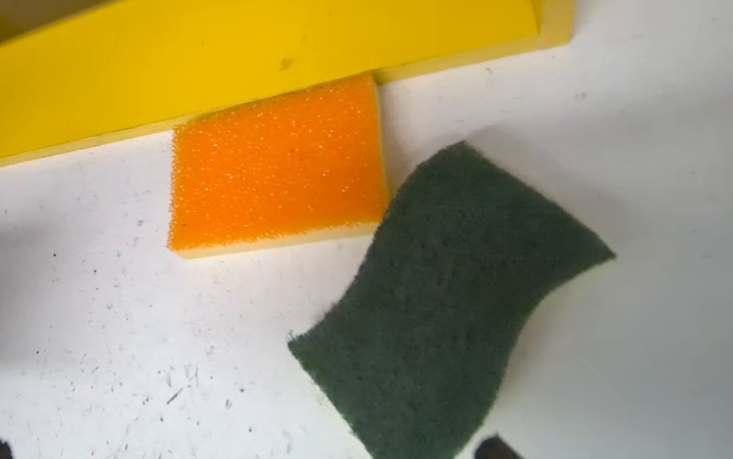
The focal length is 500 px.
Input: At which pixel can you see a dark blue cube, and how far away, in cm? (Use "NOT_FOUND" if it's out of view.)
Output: NOT_FOUND
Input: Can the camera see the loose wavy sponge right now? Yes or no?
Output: yes
